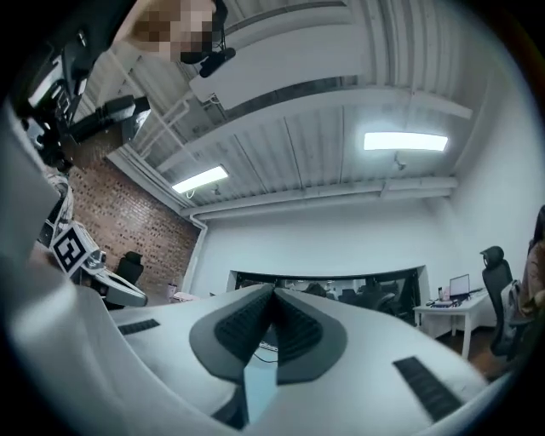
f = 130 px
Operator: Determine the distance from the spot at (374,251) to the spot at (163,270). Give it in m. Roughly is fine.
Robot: 3.8 metres
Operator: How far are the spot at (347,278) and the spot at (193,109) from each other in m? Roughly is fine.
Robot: 3.1 metres
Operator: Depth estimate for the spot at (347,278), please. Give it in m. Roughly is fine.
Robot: 1.6 metres
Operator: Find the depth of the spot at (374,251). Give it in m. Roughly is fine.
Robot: 1.6 metres
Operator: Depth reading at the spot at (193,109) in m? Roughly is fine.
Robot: 1.1 metres
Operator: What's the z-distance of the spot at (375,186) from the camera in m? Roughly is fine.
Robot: 1.5 metres
